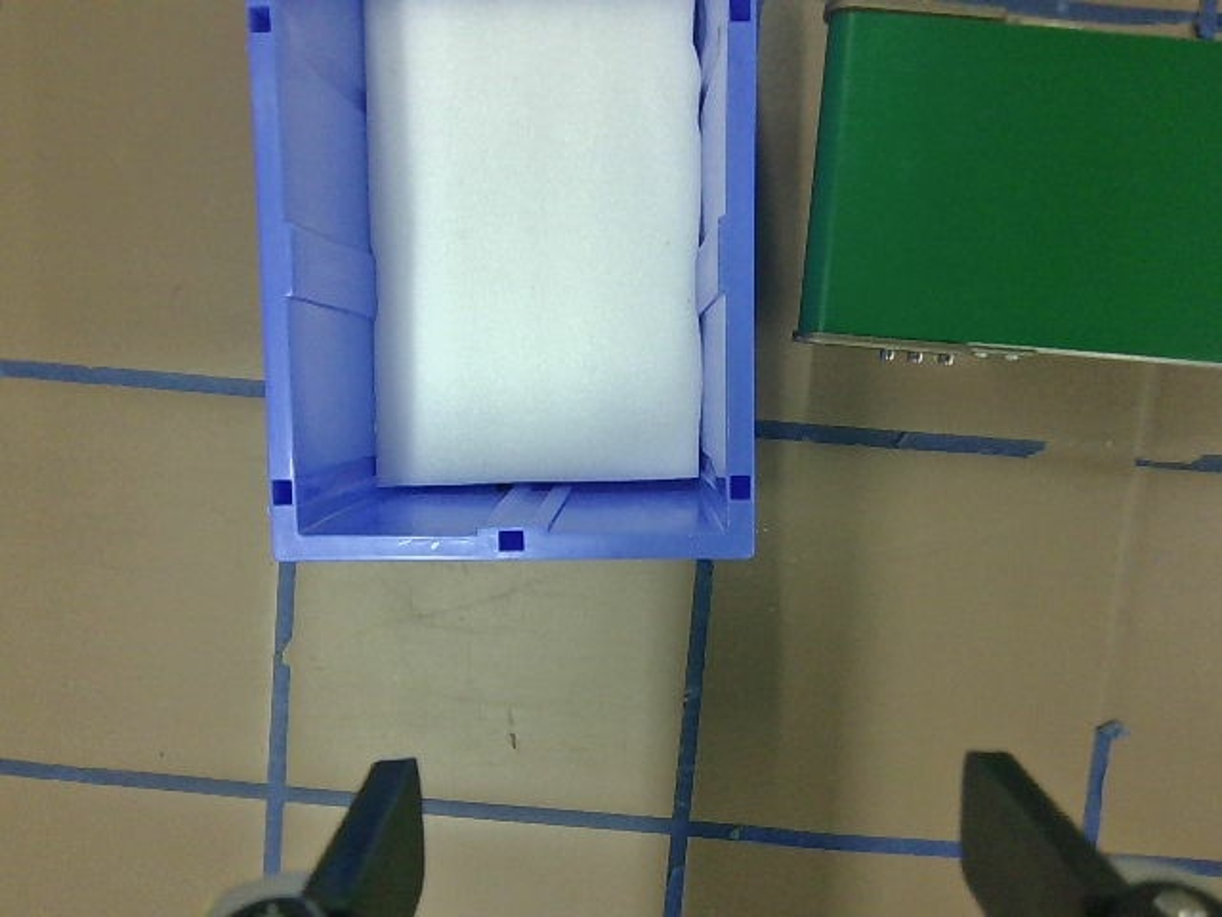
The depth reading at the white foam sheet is 459 mm.
